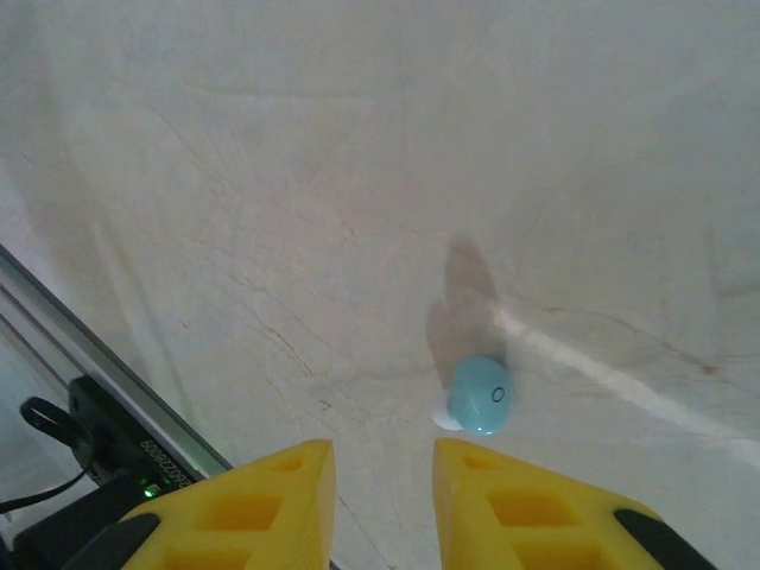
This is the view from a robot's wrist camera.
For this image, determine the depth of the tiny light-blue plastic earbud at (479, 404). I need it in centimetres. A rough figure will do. It's 13 centimetres away.
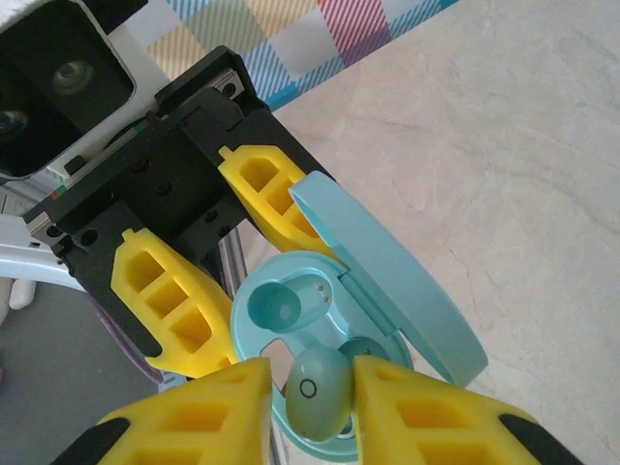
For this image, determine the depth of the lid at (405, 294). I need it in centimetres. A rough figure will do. It's 7 centimetres away.
